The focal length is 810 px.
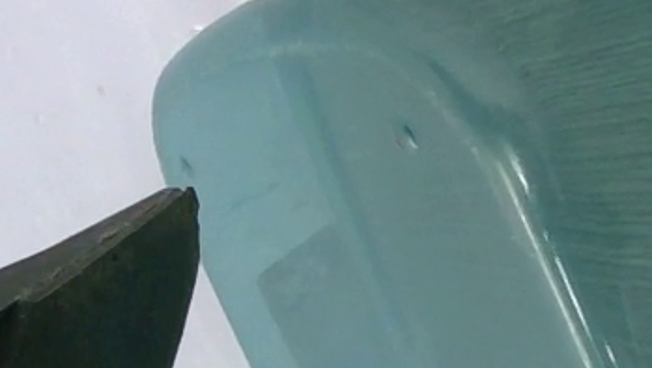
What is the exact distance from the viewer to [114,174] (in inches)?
16.54

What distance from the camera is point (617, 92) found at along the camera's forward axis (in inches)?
8.88

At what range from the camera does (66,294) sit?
0.105 meters

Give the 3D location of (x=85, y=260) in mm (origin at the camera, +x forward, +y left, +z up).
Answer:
(113, 31, -10)

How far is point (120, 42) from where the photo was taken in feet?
1.385

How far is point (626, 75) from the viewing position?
22.0 cm

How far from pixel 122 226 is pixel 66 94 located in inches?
11.87

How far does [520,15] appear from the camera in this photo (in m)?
0.239

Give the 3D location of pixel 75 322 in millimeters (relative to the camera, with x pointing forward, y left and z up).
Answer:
(108, 31, -17)

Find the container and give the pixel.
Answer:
(497, 144)

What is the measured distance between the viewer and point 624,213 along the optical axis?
0.804 ft

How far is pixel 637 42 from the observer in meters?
0.212

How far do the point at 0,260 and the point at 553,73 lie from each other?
10.75 inches
